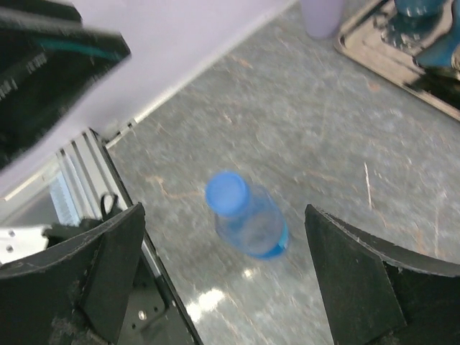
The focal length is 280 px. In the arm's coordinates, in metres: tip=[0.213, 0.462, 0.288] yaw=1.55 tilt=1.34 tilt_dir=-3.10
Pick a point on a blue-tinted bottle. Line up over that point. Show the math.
Blue-tinted bottle: at (249, 219)
Going straight down, the gripper lands at: (282, 274)
Error right in the image ≈ -0.003 m
Error up in the image ≈ 0.020 m
Image right, in the arm's axes = (cos(yaw), sin(yaw)) = (cos(1.55), sin(1.55)) = (0.021, 1.000)
Image up, in the arm's axes = (-sin(yaw), cos(yaw)) = (-1.000, 0.021)
Move = error right × image right + error up × image up = -0.003 × (0.021, 1.000) + 0.020 × (-1.000, 0.021) = (-0.020, -0.003) m
Goal = tip + move = (0.213, 0.462) + (-0.020, -0.003) = (0.193, 0.459) m
Distance to move = √((-0.020)² + (-0.003)²) = 0.02022 m
Lined up already (within 0.02 m)? 0.02022 ≥ 0.02, so no
